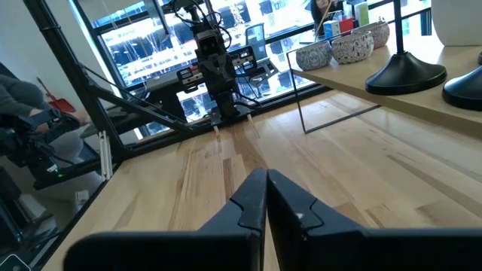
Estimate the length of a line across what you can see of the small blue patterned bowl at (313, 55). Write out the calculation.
Physical span ≈ 6.3 cm
Edges: (296, 62), (331, 50)
Span in pixels = √((331 - 296)² + (62 - 50)²) = 37 px
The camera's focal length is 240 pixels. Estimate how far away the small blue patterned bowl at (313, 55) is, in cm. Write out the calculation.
Distance from the camera = focal length · physical span / span in pixels = 240 · 6.3 / 37 = 40.9 cm
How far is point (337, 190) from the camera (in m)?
0.356
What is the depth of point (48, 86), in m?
3.355
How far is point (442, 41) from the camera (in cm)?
31.2
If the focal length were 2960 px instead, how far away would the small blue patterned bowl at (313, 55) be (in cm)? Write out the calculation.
Distance from the camera = focal length · physical span / span in pixels = 2960 · 6.3 / 37 = 504.0 cm
